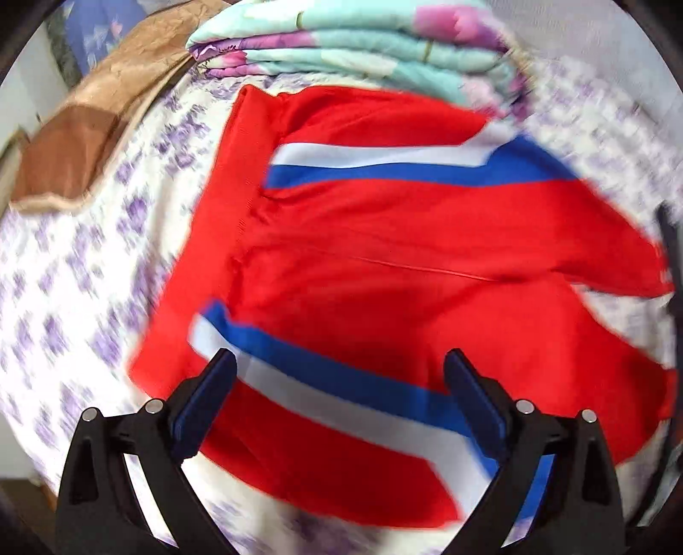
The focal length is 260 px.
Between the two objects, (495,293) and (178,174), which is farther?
(178,174)

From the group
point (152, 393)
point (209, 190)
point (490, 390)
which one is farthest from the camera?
point (209, 190)

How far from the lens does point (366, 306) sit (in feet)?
0.496

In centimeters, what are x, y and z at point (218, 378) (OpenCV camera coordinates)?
(-4.9, 3.9, 9.3)

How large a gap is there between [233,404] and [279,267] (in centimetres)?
8.9

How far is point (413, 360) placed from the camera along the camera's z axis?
0.464ft

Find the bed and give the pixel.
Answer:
(86, 278)

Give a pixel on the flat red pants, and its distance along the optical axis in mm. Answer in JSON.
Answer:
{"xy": [384, 256], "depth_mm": 163}

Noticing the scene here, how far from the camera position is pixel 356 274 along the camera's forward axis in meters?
0.158

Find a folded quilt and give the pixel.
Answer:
(342, 47)

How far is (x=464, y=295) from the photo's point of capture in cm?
15.3

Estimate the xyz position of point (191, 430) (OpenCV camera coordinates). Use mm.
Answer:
(-49, 49, 67)

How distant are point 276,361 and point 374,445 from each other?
7.4 centimetres

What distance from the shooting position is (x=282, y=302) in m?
0.153

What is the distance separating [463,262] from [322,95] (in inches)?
7.12

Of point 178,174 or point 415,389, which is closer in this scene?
point 415,389

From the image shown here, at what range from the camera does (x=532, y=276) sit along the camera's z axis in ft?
0.516

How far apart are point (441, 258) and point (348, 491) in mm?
155

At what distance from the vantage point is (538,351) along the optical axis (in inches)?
5.51

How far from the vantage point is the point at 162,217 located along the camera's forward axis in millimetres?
190
